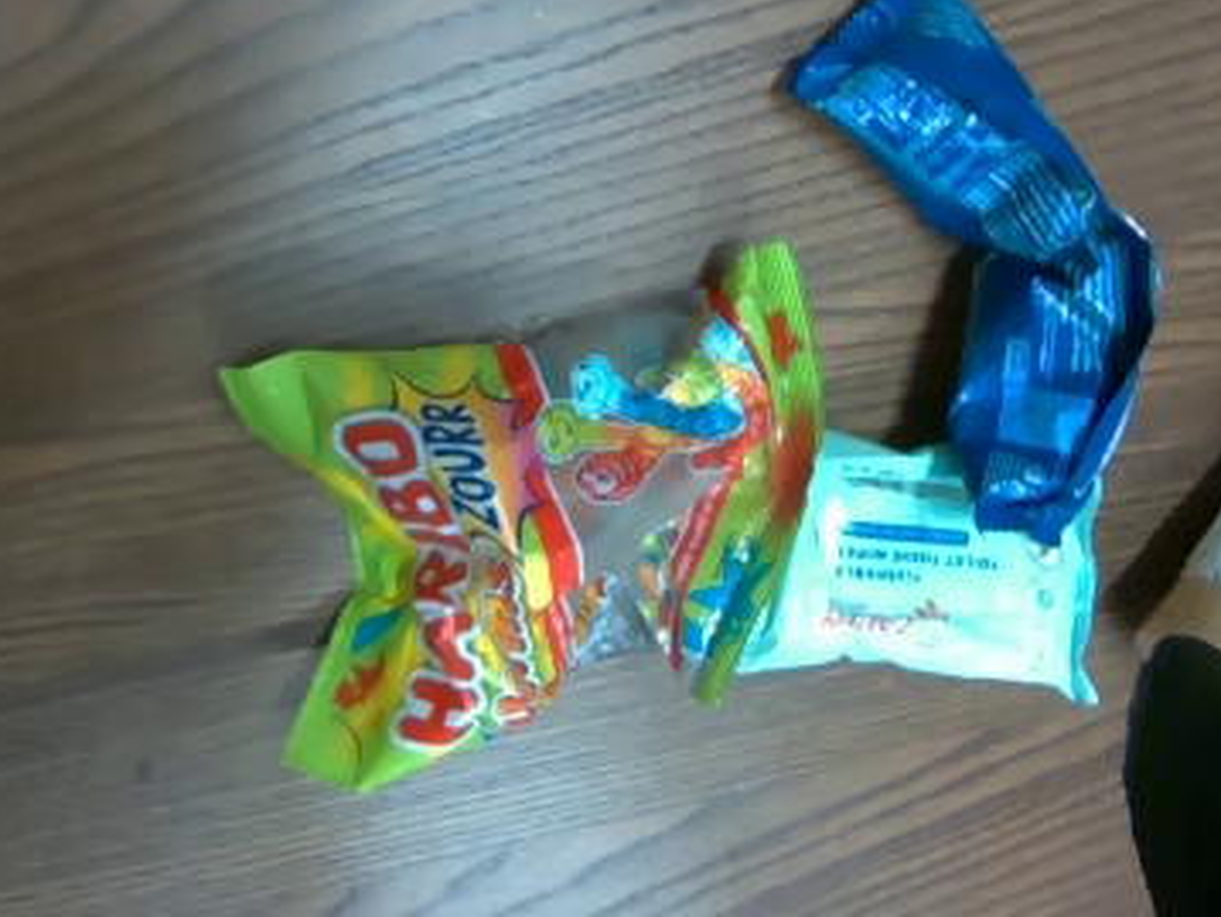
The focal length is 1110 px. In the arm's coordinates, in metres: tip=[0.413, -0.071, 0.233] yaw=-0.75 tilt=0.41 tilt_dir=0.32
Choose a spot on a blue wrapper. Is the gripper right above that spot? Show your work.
Blue wrapper: pixel (908, 76)
Spot straight below the gripper: (373, 356)
Gap right in the image ≈ 0.155 m
Gap up in the image ≈ 0.077 m
Image right, in the arm's axes = (cos(yaw), sin(yaw)) = (cos(-0.75), sin(-0.75)) = (0.732, -0.682)
Image up, in the arm's axes = (-sin(yaw), cos(yaw)) = (0.682, 0.732)
Move = gap right · image right + gap up · image up = 0.155 · (0.732, -0.682) + 0.077 · (0.682, 0.732) = (0.166, -0.049) m
Goal = tip + move = (0.413, -0.071) + (0.166, -0.049) = (0.579, -0.120) m
Distance to move = √(0.166² + (-0.049)²) = 0.173 m
Lined up (within 0.02 m)? 0.173 ≥ 0.02, so no
